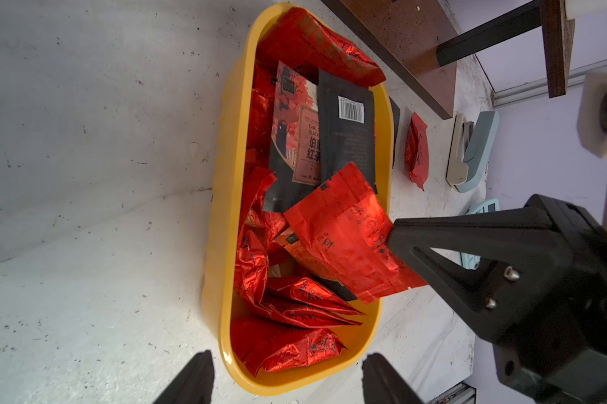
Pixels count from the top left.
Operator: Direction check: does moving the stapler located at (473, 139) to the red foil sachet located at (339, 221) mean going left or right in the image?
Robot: left
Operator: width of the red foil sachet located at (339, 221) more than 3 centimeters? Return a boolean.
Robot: true
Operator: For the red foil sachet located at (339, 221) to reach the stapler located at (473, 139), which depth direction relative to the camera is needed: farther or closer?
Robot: farther
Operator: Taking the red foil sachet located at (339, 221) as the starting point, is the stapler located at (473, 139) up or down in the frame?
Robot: up
